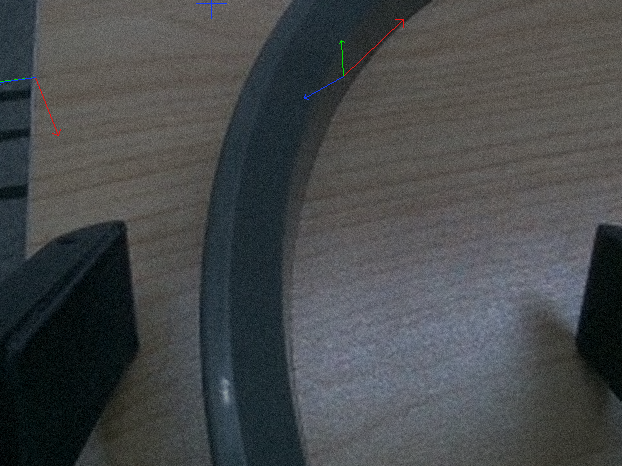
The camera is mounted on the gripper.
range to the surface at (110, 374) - 3 inches
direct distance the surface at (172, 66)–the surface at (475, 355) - 4 inches
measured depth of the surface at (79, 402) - 3 inches
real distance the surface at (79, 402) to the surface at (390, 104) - 4 inches
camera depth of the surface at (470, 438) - 4 inches
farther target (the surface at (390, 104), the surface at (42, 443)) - the surface at (390, 104)
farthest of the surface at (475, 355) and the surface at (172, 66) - the surface at (172, 66)
